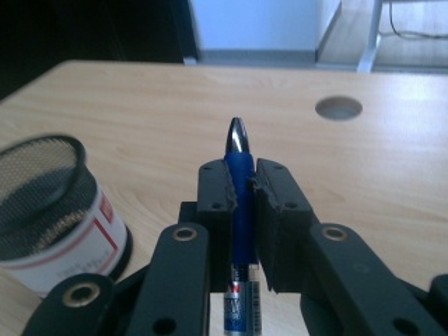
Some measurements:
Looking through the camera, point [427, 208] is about 23 cm away.
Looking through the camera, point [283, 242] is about 7 cm away.
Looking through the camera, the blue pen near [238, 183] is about 9 cm away.
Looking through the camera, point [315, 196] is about 26 cm away.
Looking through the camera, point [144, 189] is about 30 cm away.
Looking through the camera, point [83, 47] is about 141 cm away.
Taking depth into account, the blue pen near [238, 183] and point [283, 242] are 3 cm apart.
